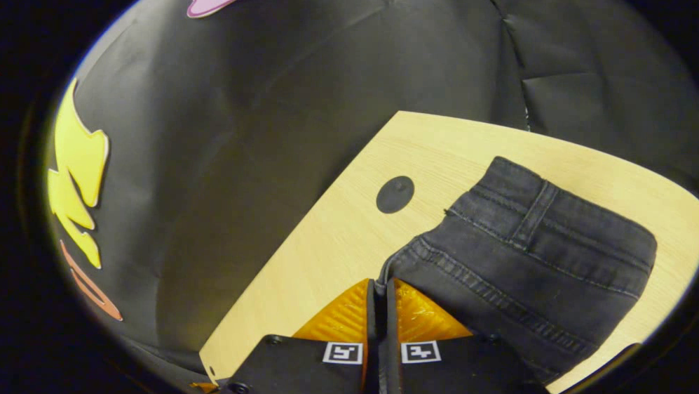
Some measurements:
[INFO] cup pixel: Not in view.
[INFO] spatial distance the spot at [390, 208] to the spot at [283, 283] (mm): 229
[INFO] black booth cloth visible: 1.
